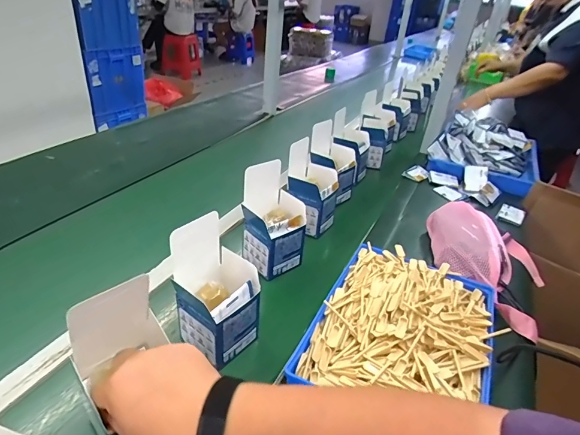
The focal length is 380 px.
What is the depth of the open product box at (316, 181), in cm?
80.5
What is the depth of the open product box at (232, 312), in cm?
51.6
